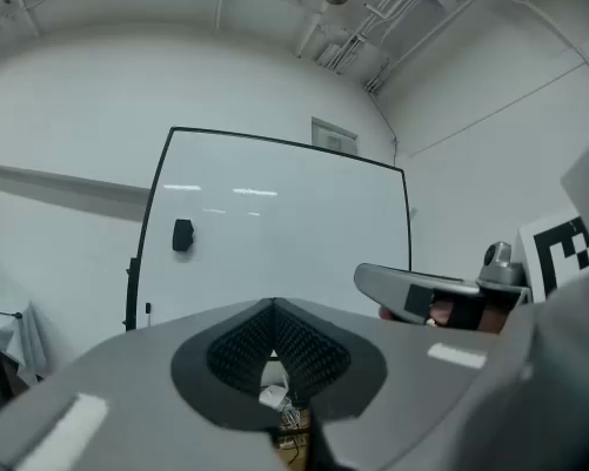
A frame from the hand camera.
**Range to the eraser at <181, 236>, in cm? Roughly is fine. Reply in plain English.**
The eraser at <181, 236> is at a depth of 54 centimeters.

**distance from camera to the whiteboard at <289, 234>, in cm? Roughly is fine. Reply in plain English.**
The range from the camera to the whiteboard at <289, 234> is 68 centimeters.

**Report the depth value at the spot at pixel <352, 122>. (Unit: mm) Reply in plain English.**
The distance between the lens and the spot at pixel <352, 122> is 1364 millimeters.

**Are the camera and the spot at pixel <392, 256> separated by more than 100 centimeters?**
no

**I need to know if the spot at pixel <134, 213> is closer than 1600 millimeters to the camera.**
yes

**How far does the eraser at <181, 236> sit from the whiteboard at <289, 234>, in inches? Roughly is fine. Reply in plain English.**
As the crow flies, the whiteboard at <289, 234> to the eraser at <181, 236> is 16 inches.

